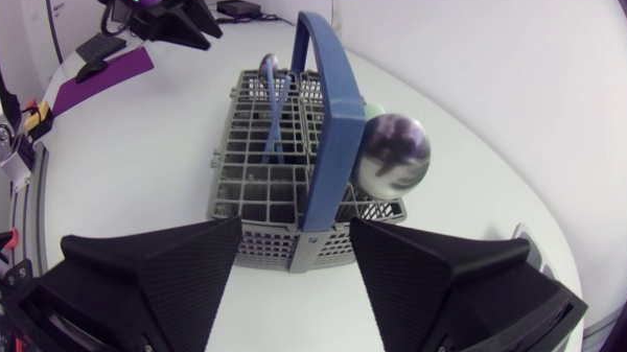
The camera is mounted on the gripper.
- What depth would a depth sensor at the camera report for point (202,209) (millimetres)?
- approximately 277 millimeters
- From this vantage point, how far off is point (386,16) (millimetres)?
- approximately 542 millimeters
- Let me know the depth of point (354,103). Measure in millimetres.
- approximately 98 millimeters
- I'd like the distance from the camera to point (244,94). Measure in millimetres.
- approximately 256 millimeters
